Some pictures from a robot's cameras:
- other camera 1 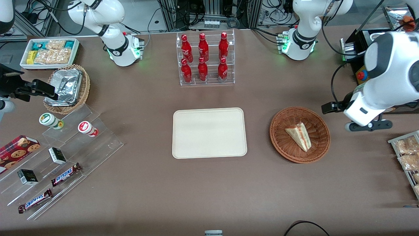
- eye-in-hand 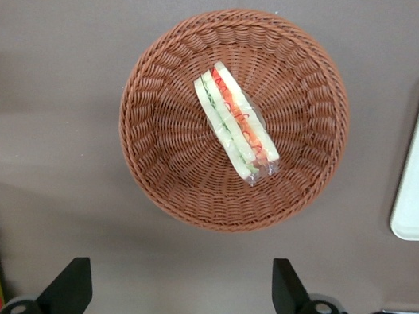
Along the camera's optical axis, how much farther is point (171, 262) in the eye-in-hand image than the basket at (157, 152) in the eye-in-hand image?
Just about 83 mm.

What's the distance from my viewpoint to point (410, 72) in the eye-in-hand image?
About 418 mm.

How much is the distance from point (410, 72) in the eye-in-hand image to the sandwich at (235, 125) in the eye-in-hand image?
Just about 262 mm.

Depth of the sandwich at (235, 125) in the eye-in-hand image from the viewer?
It's roughly 353 mm from the lens.

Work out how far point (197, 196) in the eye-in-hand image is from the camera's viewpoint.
Estimated at 470 mm.

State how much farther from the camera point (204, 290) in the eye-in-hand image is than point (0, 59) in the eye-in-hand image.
125 mm, approximately.

